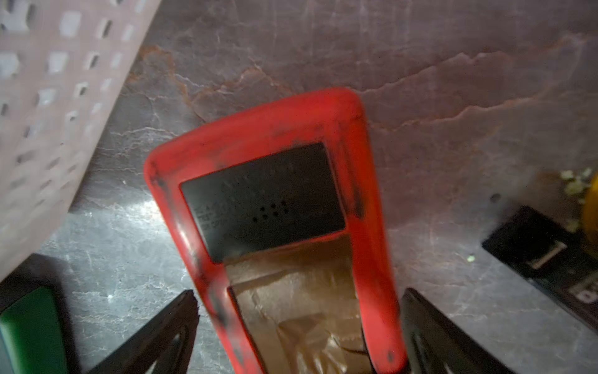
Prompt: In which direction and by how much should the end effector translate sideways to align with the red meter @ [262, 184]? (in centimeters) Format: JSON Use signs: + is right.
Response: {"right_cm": -1.3}

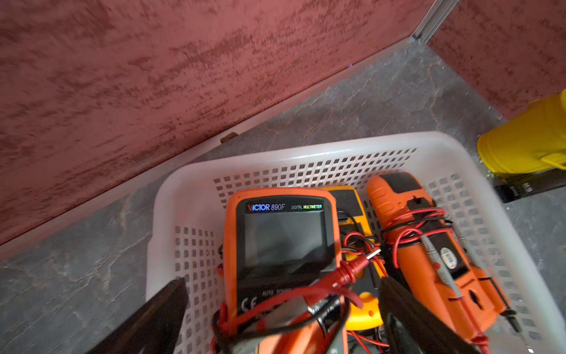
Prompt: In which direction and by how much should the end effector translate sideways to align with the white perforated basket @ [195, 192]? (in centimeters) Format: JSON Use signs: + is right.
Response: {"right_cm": -8.7}

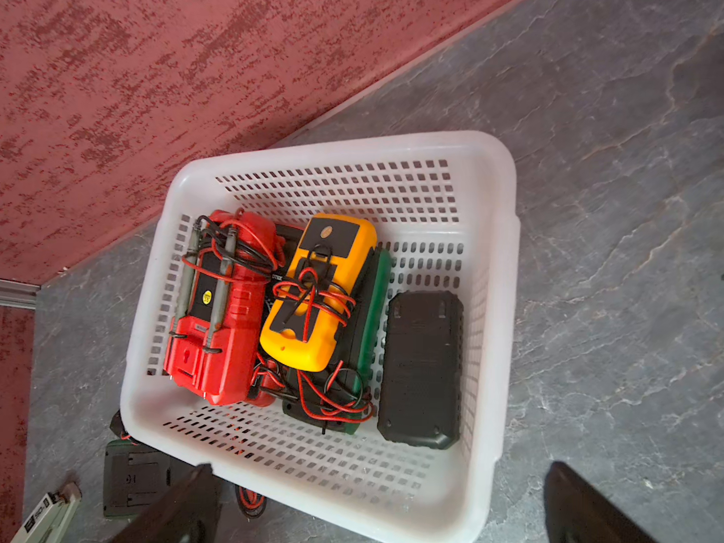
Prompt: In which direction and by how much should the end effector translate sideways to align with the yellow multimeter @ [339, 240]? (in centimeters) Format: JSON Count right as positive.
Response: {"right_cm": -3.6}

